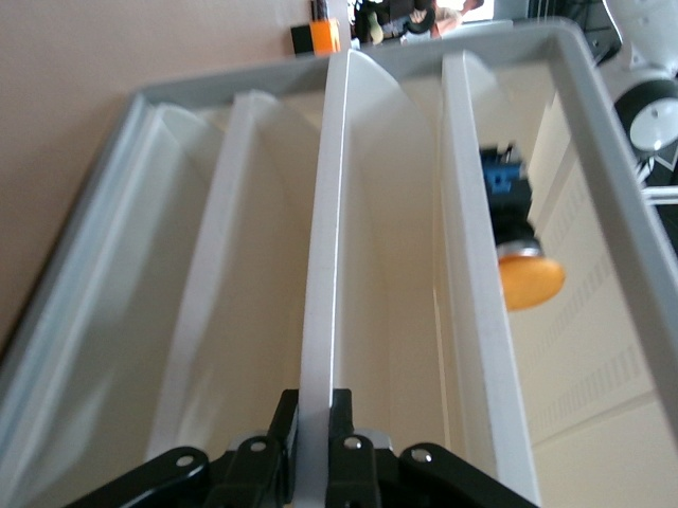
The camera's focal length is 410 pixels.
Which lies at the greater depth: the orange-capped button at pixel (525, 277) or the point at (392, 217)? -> The farther one is the point at (392, 217).
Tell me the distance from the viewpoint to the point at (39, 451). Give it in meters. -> About 0.173 m.
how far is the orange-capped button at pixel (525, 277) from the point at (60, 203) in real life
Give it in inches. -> Close to 9.3 in.
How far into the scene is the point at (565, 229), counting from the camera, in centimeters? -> Its depth is about 23.2 cm.
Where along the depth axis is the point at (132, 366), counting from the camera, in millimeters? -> Estimated at 227 mm.
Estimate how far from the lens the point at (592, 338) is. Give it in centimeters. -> Roughly 20.7 cm from the viewpoint.
